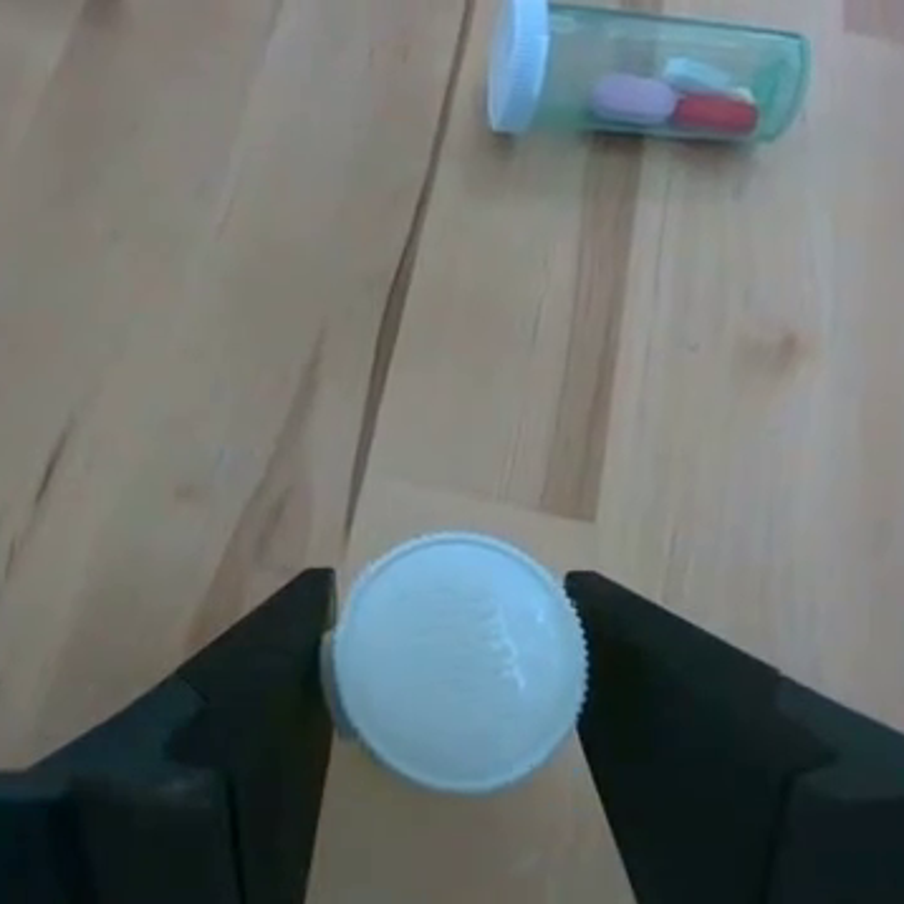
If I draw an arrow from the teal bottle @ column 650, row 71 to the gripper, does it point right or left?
left
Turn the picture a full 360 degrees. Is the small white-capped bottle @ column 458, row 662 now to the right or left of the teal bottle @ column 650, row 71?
left
